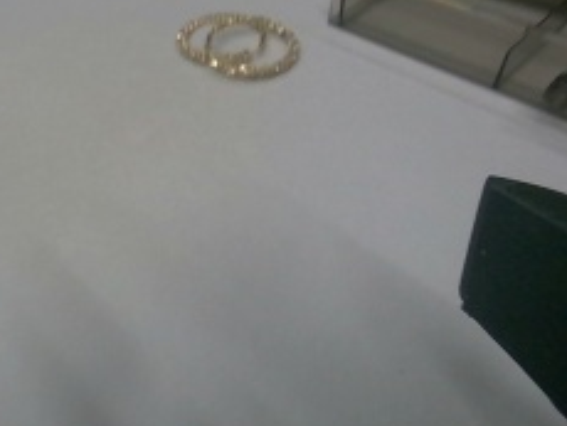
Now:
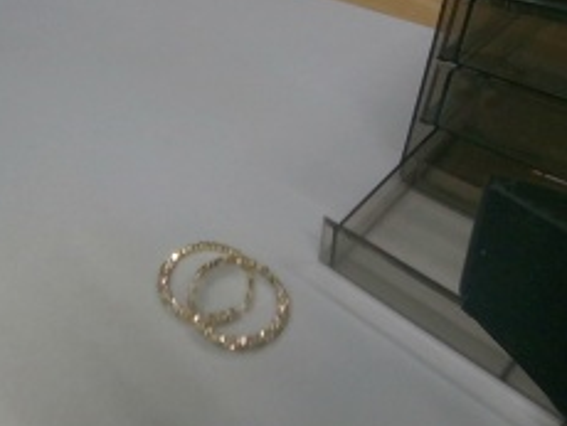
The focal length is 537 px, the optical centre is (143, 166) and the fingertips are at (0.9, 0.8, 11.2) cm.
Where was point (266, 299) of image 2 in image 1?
[278, 46]
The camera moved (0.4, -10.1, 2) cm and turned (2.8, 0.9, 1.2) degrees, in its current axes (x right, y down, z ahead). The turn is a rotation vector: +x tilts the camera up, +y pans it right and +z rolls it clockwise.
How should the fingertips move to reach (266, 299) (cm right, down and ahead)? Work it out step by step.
In image 1: (278, 46)
Lens distortion: small
Corrected for the turn = (278, 46) rotated by (-2.8, -0.9, -1.2) degrees = (266, 71)
Shift in y = 71 - 299 = -228 px
Pixels from centre = 71 - 166 = -95 px
Depth = (focal length * move down - pixels from centre * move ahead) / shift = (537 * (-10.1) - (-95) * 2) / (-228) = (-5423.7 - (-190)) / (-228) = -5233.7 / (-228) = 23.0 cm
Right of the camera = (x - centre x) * depth / focal length = (266 - 143) * 23.0 / 537 = 5.3 cm
Down from the camera = (y - centre y) * depth / focal length = (299 - 166) * 23.0 / 537 = 5.7 cm
From the fingertips = (right, down, depth) - fingertips = (5.3, 5.7, 23.0) - (0.9, 0.8, 11.2) = (4.4, 4.9, 11.8) cm
Between the fingers? no
